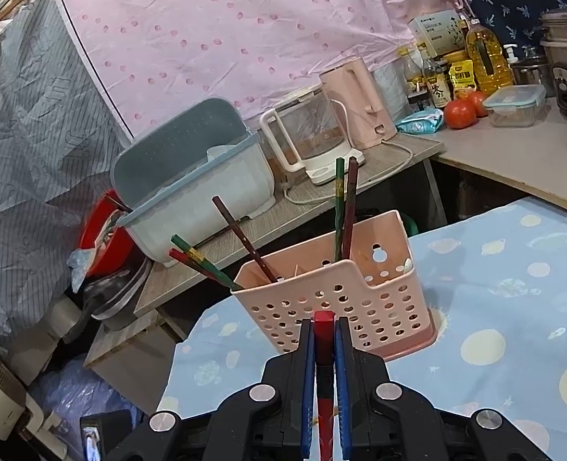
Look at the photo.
> How much farther into the scene does the point at column 97, row 322 lie than the point at column 543, row 412 in centimetres?
Just about 82.7 centimetres.
> distance camera the point at column 485, row 241
[centimetres]
Somewhere near 40.7 centimetres.
> Where along the depth axis is the point at column 279, row 188, counting from the camera in centimetres?
Looks like 86.4 centimetres.
